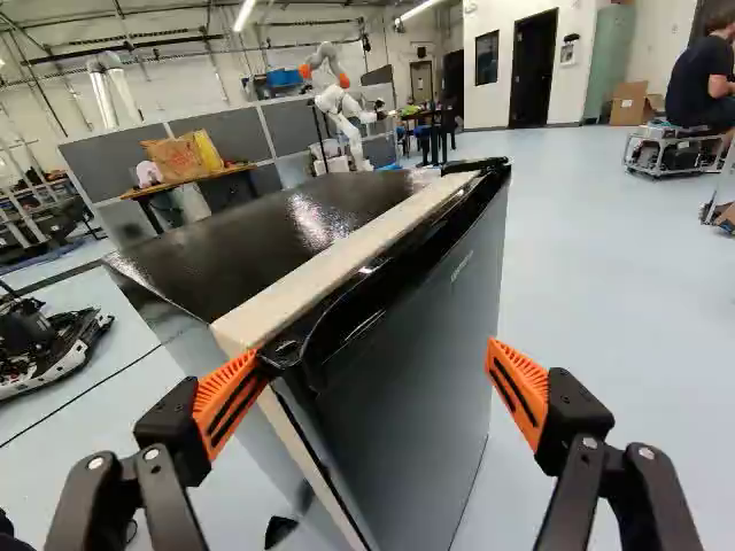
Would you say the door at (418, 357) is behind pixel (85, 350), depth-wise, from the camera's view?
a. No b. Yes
a
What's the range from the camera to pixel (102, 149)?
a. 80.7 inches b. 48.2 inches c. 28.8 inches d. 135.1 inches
a
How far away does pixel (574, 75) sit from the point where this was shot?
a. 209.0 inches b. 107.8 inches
a
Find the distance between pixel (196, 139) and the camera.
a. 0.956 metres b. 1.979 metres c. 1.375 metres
b
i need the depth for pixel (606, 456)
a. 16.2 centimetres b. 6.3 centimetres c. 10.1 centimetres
c
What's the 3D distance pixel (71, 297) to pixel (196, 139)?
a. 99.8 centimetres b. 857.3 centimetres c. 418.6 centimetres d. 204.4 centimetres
d
